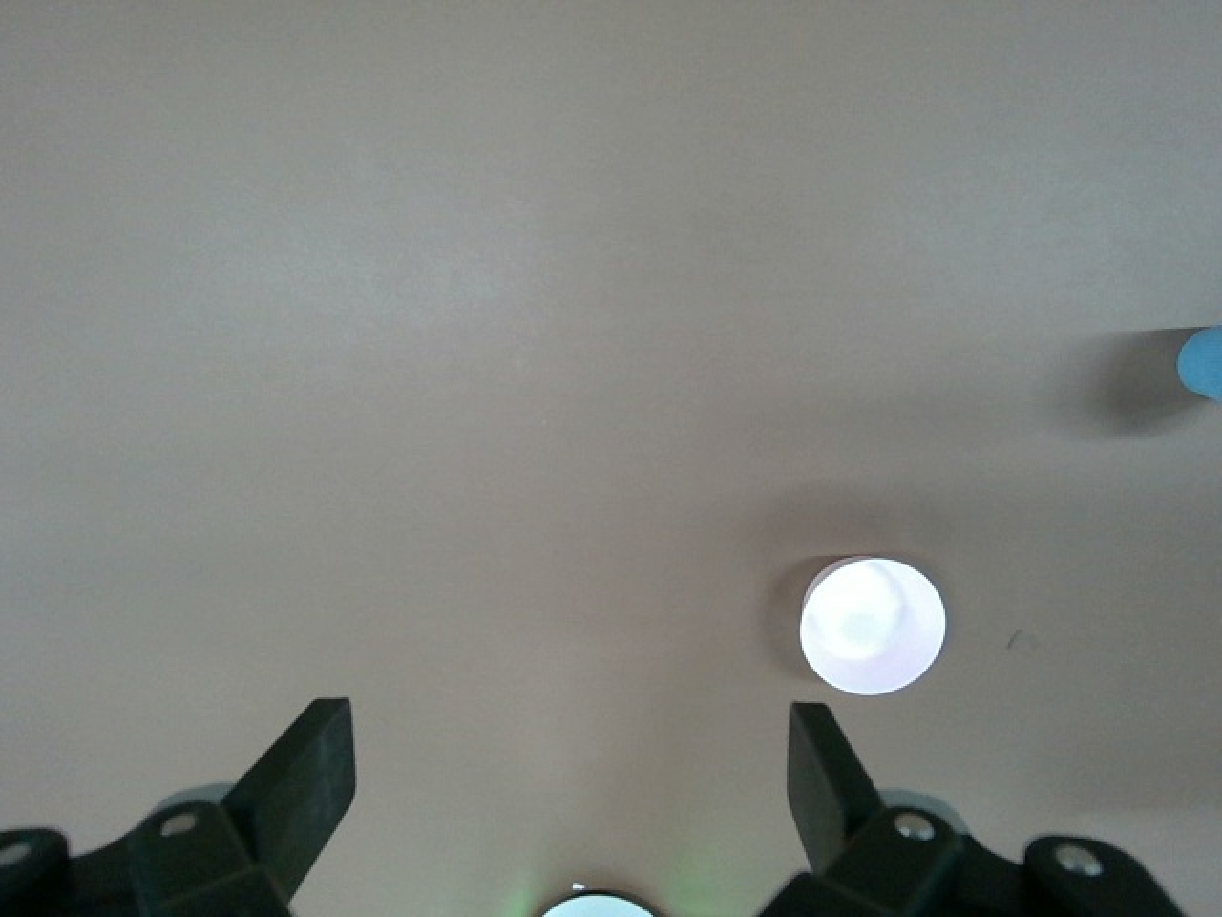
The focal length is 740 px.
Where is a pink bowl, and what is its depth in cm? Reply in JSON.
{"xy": [871, 625], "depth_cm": 64.2}
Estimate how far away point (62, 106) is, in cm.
59.3
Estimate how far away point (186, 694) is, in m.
0.68
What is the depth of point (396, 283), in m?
0.61
